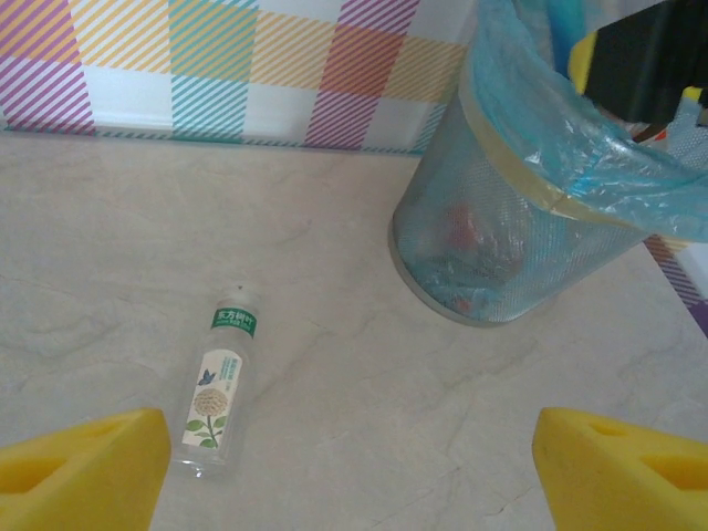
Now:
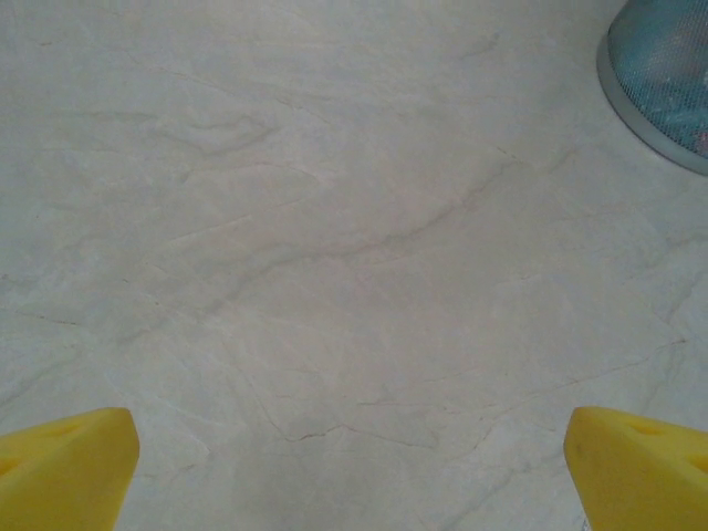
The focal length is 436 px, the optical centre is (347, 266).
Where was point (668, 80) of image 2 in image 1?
[429, 264]
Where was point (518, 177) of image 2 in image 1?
[329, 346]
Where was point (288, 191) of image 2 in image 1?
[126, 386]
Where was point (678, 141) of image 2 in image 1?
[445, 303]
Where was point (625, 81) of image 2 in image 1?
[405, 259]
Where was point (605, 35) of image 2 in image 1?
[392, 219]
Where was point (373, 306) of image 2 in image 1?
[205, 487]
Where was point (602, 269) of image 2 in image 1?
[396, 417]
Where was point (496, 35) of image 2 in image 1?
[310, 221]
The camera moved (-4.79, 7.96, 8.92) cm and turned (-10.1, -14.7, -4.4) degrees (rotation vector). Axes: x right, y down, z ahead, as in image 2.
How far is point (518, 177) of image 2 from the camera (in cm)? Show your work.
Same point in image 1: (329, 346)
Lens distortion: small
Without the rotation = (329, 346) rotated by (10.1, 14.7, 4.4) degrees = (439, 272)
Parallax in y = 272 - 177 = 95 px
Pixels from centre = 272 - 266 = 6 px
Depth = (focal length · move down - pixels from centre · move ahead) / parallax = (436 · 7.96 - 6 · 8.92) / 95 = (3470.56 - 53.52) / 95 = 3417.04 / 95 = 36.0 cm
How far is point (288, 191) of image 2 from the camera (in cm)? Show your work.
Same point in image 1: (126, 386)
Lens distortion: small
Without the rotation = (126, 386) rotated by (10.1, 14.7, 4.4) degrees = (252, 288)
Parallax in y = 288 - 191 = 97 px
Pixels from centre = 288 - 266 = 22 px
Depth = (focal length · move down - pixels from centre · move ahead) / parallax = (436 · 7.96 - 22 · 8.92) / 97 = (3470.56 - 196.24) / 97 = 3274.32 / 97 = 33.8 cm
